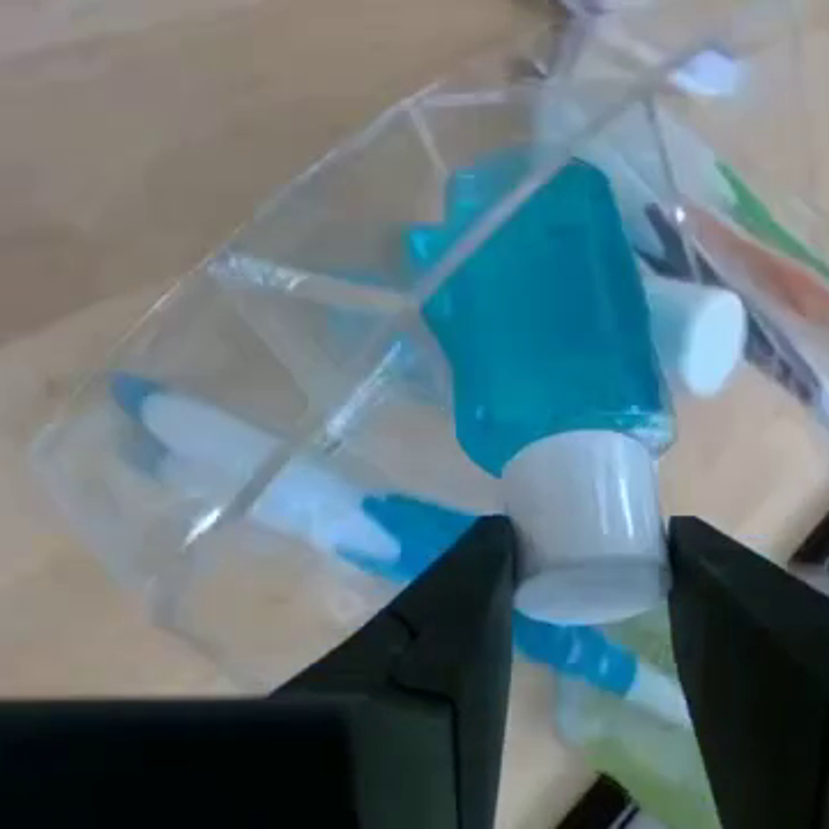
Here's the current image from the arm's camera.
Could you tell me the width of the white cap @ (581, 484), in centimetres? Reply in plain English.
To fit around the white cap @ (581, 484), the fingers should spread 1.9 centimetres.

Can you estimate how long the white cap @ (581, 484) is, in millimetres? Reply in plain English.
End to end, the white cap @ (581, 484) spans about 27 millimetres.

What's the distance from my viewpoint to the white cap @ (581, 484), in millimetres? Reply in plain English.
From the viewpoint of this photo, the white cap @ (581, 484) is 101 millimetres away.

